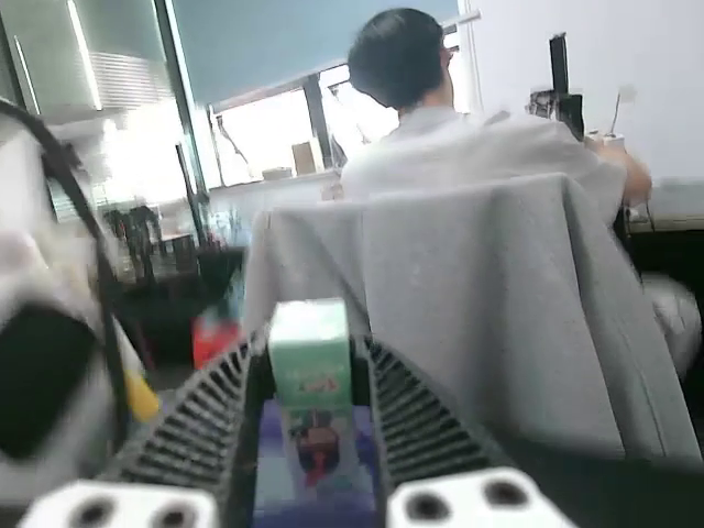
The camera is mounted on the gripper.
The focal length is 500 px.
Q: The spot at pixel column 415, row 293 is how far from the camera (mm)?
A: 519 millimetres
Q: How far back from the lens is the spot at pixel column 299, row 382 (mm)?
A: 119 millimetres
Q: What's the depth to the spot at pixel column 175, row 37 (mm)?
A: 2713 millimetres
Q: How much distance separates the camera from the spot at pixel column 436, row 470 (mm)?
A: 82 millimetres
